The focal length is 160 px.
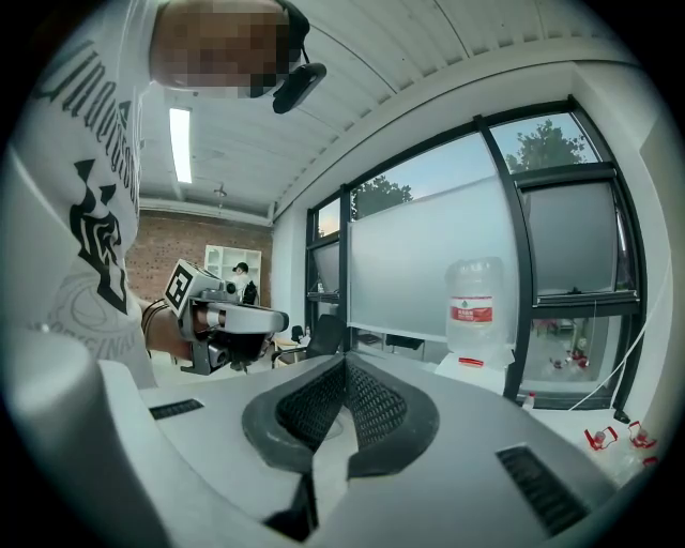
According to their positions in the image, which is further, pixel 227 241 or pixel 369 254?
pixel 227 241

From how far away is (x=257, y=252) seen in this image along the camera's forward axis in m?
2.991

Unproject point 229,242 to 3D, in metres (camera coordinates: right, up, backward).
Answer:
(-2.290, 0.640, -2.773)

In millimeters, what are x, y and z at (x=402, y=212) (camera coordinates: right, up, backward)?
(560, 607, -1468)

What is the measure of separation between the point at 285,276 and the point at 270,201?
61.36 inches

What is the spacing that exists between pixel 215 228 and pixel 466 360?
3903 millimetres

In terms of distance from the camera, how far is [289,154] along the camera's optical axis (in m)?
1.775

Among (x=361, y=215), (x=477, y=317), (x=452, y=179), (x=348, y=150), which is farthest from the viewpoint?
(x=361, y=215)

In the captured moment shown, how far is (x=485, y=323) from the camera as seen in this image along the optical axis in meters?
0.503

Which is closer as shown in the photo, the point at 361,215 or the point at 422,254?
the point at 422,254

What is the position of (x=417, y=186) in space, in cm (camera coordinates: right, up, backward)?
(69.8, 84.7, -136.9)

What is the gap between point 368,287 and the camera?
69.02 inches

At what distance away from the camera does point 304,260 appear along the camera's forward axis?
2669 mm

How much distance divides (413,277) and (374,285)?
1.482ft

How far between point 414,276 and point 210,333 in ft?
4.687

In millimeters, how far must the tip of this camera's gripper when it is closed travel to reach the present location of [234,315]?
156

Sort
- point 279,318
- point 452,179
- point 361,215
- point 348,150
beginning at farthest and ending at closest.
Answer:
point 361,215 → point 348,150 → point 452,179 → point 279,318

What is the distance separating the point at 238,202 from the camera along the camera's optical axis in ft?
8.922

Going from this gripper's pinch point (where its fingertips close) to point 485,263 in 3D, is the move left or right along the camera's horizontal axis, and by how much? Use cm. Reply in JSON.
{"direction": "right", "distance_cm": 57.1}

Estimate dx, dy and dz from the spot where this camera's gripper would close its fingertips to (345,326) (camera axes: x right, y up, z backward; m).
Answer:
(0.006, -0.329, -1.041)

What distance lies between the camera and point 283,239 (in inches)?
112.67

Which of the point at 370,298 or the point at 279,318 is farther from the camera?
the point at 370,298

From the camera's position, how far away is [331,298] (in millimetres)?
2122

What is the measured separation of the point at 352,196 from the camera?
2053 mm

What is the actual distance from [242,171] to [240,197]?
76.8 centimetres

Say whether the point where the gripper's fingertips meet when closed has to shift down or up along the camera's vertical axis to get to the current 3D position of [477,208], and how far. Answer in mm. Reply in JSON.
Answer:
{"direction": "up", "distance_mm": 556}

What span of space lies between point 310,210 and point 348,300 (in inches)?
71.06
